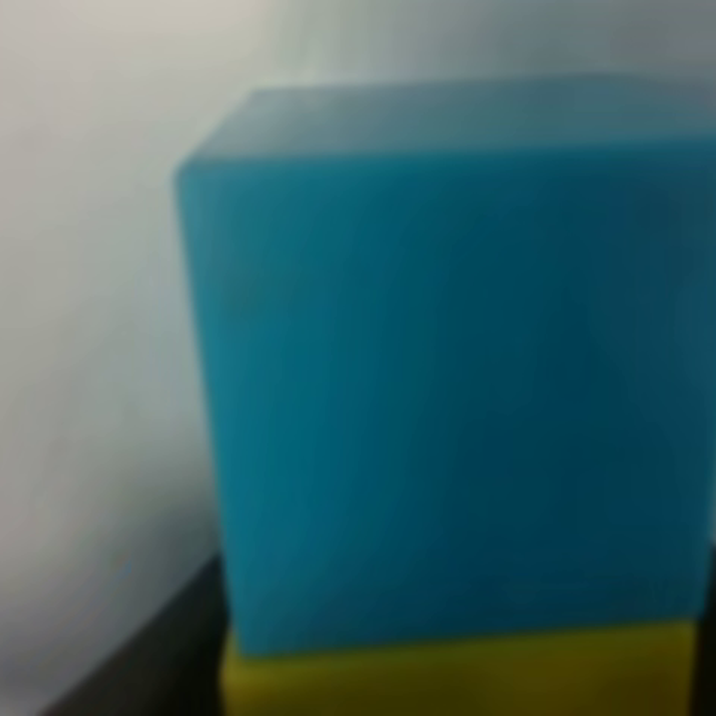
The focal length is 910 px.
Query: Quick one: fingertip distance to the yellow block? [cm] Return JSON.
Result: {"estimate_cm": 2.5}
